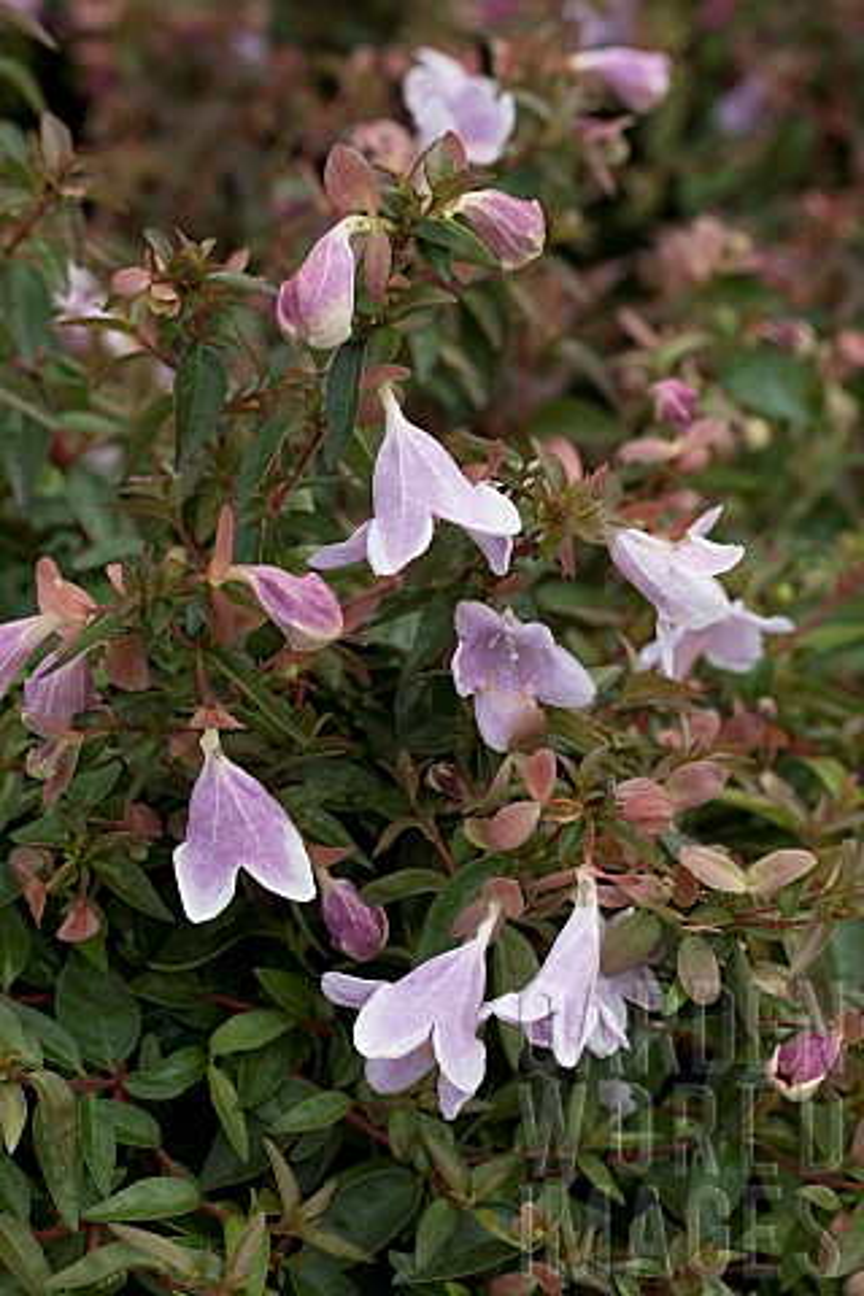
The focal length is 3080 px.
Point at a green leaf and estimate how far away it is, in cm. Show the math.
Location: (58, 1143)
Opposite edges: (47, 1073), (74, 1232)
Size in pixels = √((74 − 47)² + (1232 − 1073)²) = 161 px
Actual size ≈ 2.2 cm
Distance = focal length × actual size / size in pixels = 3080 × 2.2 / 161 = 42.1 cm
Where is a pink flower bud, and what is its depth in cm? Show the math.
Location: (322, 290)
Opposite edges: (306, 341), (349, 217)
Size in pixels = √((349 − 306)² + (341 − 217)²) = 131 px
Actual size ≈ 1.8 cm
Distance = focal length × actual size / size in pixels = 3080 × 1.8 / 131 = 42.3 cm
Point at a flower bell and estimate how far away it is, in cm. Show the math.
Location: (422, 1021)
Opposite edges: (376, 1089), (498, 908)
Size in pixels = √((498 − 376)² + (1089 − 908)²) = 218 px
Actual size ≈ 3.0 cm
Distance = focal length × actual size / size in pixels = 3080 × 3.0 / 218 = 42.4 cm
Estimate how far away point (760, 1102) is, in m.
0.471
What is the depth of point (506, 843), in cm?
42.6
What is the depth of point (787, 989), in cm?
44.0
